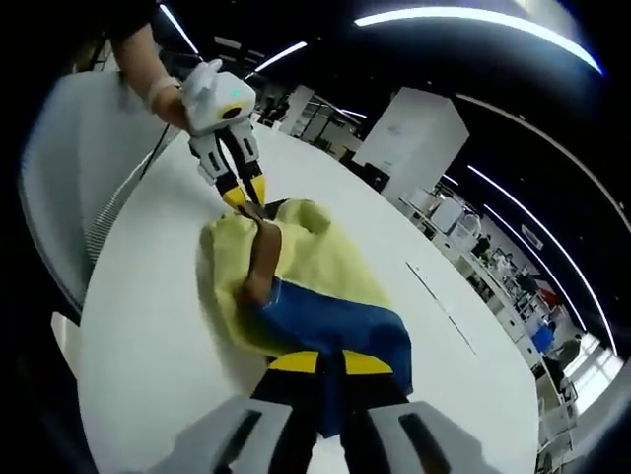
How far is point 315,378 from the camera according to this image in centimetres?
7.8

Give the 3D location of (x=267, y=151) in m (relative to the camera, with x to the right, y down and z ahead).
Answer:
(-0.210, -0.356, 0.650)

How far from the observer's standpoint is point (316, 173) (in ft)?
2.493

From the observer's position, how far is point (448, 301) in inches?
18.15

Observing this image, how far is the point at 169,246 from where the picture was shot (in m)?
0.159

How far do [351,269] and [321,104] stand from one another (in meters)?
6.436

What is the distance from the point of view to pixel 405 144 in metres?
2.505

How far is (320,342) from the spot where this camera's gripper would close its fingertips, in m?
0.017

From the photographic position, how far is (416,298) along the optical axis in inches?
14.45

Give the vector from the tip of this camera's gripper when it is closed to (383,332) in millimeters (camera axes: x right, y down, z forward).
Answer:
(27, -1, 4)

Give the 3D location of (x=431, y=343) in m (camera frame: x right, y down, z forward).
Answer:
(0.161, 0.140, 0.272)

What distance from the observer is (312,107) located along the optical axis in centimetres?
499.2

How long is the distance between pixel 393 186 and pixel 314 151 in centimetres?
170.1

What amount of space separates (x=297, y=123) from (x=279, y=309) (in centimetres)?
643.3

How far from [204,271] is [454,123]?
3.612 metres

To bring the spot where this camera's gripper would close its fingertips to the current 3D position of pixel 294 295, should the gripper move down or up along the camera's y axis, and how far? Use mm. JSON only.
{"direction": "up", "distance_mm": 25}

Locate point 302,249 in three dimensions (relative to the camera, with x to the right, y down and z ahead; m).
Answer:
(-0.022, -0.003, 0.184)

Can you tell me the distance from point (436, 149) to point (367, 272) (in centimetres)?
329.8

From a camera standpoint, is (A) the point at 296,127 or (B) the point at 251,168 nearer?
(B) the point at 251,168

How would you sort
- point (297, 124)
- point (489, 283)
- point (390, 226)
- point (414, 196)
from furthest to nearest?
1. point (297, 124)
2. point (414, 196)
3. point (489, 283)
4. point (390, 226)

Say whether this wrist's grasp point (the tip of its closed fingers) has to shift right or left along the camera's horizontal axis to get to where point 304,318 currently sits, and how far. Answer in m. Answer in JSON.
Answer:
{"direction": "left", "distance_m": 0.026}

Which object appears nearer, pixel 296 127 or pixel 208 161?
pixel 208 161

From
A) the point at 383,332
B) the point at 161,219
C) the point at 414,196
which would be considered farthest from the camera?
the point at 414,196

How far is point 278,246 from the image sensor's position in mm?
169

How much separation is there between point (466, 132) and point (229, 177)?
3948 mm

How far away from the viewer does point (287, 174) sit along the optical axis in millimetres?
539

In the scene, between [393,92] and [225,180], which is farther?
[393,92]
